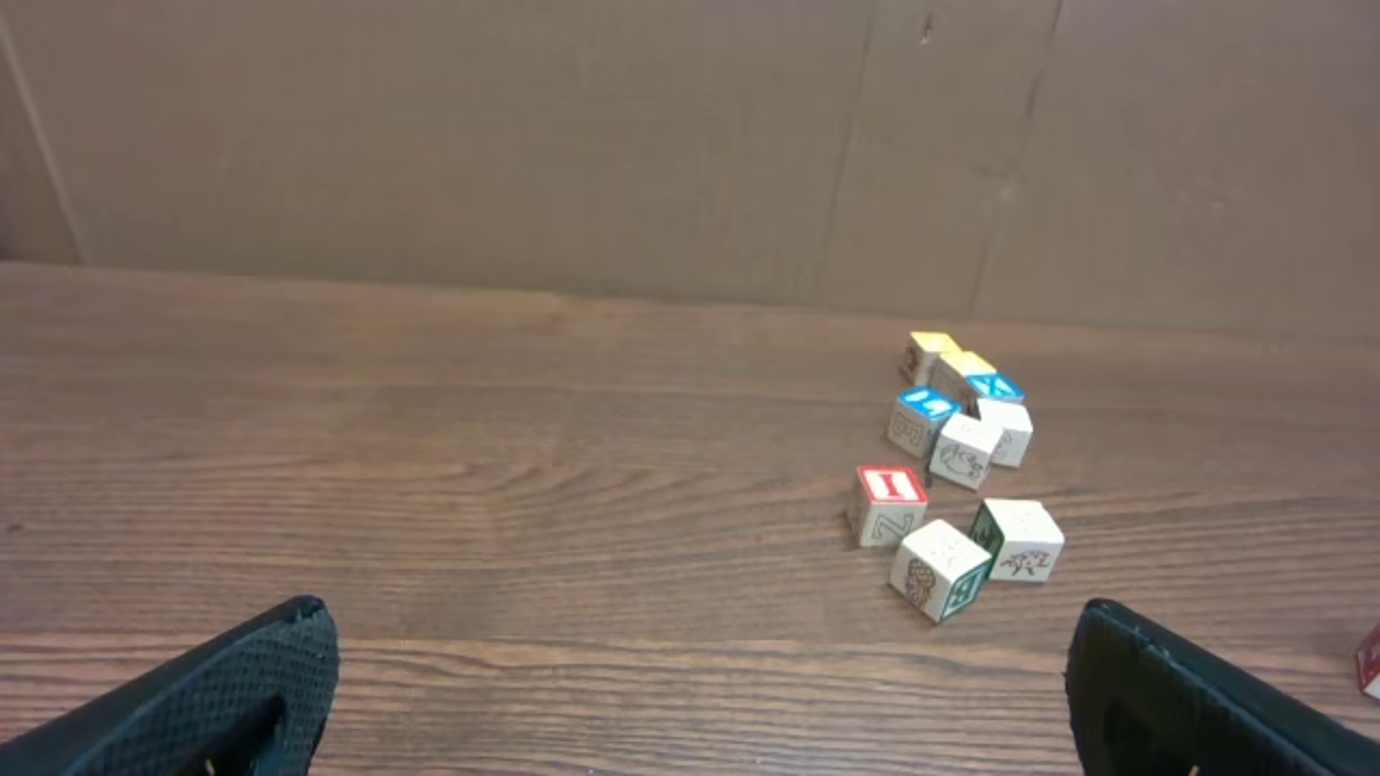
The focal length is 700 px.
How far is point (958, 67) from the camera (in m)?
0.539
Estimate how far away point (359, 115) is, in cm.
54.0
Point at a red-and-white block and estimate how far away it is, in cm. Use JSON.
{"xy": [889, 505], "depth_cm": 34.8}
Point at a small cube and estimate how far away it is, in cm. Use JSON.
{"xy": [941, 563], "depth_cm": 31.4}
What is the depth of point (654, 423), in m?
0.444
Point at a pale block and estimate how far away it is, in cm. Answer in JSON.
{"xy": [960, 462], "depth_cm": 40.9}
